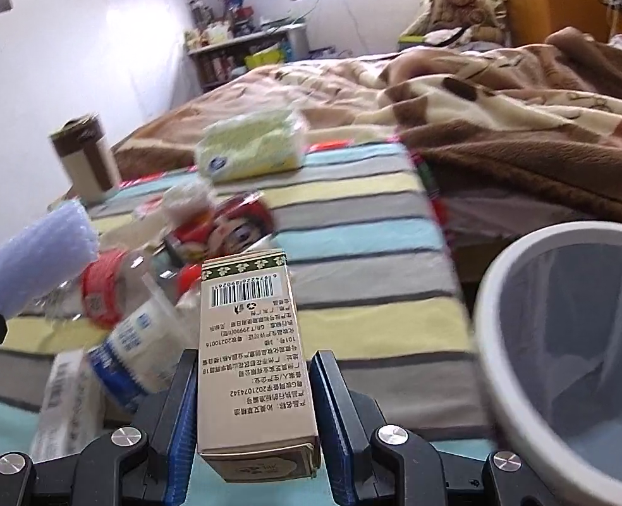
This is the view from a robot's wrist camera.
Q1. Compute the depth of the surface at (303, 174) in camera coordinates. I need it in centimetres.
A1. 45.7cm

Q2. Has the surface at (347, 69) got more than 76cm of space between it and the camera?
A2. Yes

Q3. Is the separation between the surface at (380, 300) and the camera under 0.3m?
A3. Yes

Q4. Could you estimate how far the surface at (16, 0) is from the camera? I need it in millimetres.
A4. 999mm

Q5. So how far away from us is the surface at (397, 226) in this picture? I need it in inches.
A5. 12.8in

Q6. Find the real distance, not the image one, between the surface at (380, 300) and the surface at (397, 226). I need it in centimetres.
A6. 9.4cm

